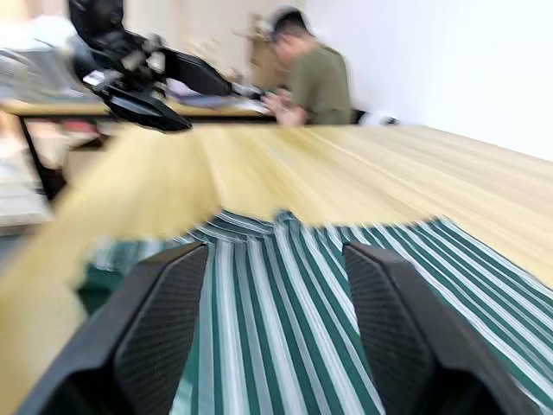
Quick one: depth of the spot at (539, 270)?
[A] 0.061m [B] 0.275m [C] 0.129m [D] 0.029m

[B]

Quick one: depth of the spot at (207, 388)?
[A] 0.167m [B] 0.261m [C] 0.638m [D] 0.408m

[A]

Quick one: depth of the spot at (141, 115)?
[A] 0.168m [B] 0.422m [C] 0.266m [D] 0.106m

[C]

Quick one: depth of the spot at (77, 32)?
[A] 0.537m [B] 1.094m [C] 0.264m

[C]

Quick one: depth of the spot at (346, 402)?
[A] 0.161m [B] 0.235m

[A]

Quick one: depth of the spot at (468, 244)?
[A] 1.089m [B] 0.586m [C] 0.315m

[C]

